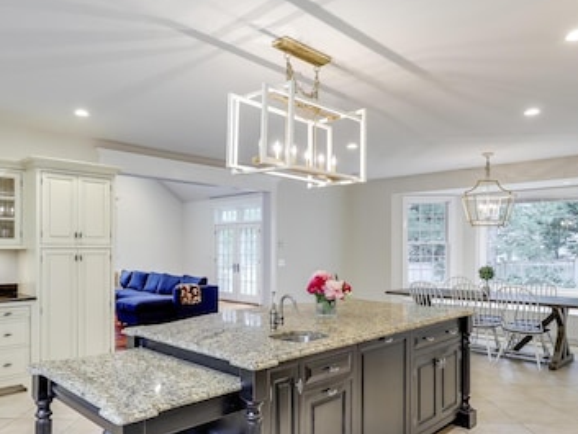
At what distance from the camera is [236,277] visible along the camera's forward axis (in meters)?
10.9

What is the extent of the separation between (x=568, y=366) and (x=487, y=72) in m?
3.82

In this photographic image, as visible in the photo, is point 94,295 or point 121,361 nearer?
point 121,361

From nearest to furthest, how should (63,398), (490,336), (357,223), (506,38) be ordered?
(63,398)
(506,38)
(490,336)
(357,223)

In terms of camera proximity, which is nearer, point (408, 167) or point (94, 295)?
point (94, 295)

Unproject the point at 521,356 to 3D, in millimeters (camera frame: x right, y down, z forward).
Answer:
(2807, 1712, 5642)

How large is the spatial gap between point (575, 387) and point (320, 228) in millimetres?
4451

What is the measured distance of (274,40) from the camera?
277 centimetres

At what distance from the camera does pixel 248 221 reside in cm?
1071

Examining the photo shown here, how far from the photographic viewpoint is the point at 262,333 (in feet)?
8.38

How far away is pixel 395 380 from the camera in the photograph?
9.24 ft

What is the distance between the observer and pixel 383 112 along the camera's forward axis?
435cm

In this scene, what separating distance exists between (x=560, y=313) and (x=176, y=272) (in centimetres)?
873

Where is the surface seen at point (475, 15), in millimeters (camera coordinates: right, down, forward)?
(984, -1063, 2583)

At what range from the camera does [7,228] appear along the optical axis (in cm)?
436

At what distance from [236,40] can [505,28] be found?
1535 mm

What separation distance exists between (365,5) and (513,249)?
6.15m

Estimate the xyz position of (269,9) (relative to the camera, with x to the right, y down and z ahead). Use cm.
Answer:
(-11, -107, 246)

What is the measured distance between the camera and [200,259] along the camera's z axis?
37.6 feet

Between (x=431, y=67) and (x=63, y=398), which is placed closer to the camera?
(x=63, y=398)

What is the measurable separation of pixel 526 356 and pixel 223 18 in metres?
5.27

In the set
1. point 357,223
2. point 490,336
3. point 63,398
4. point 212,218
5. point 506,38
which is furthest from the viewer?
point 212,218

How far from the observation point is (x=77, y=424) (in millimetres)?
3342
